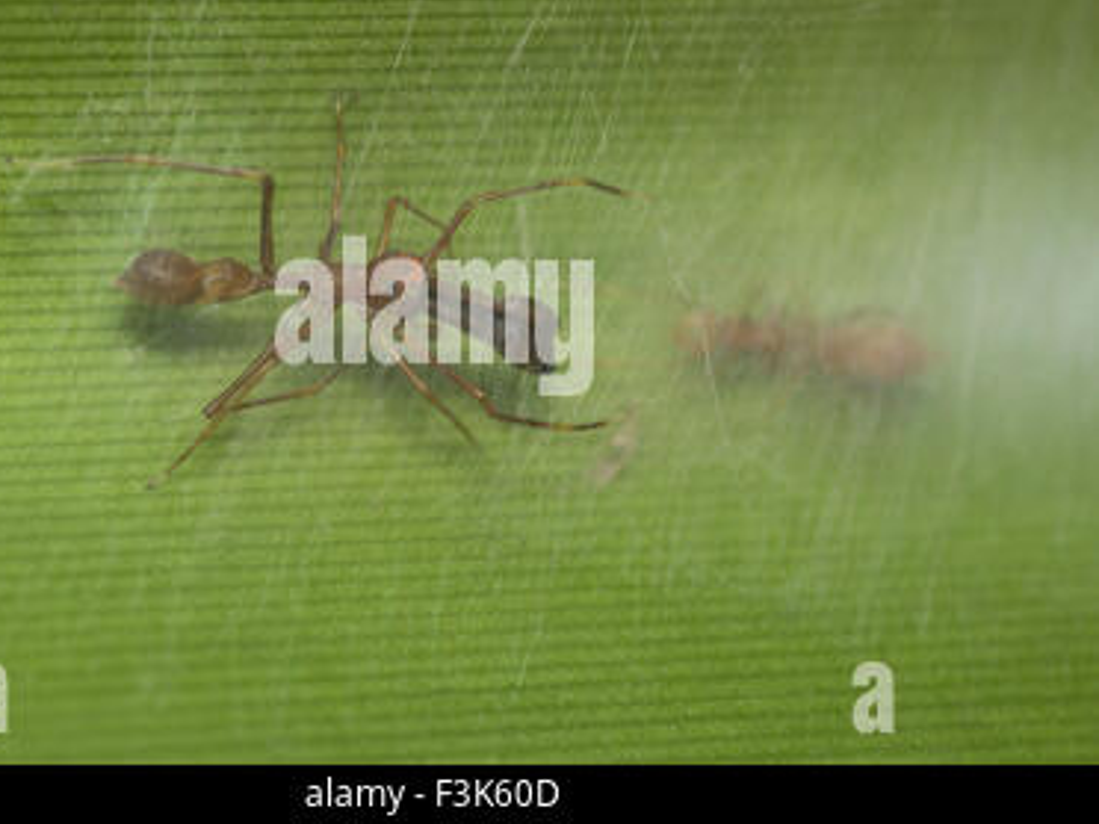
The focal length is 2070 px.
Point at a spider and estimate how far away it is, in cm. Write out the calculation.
Position in the image: (246, 282)
Edges: (39, 163), (548, 323)
Apparent size = sqrt((548 - 39)^2 + (323 - 163)^2) = 534 px
Physical size: about 1.2 cm
Depth = focal length * physical size / apparent size = 2070 * 1.2 / 534 = 4.7 cm
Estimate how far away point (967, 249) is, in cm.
4.9
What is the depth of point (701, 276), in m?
0.049
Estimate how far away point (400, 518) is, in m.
0.047
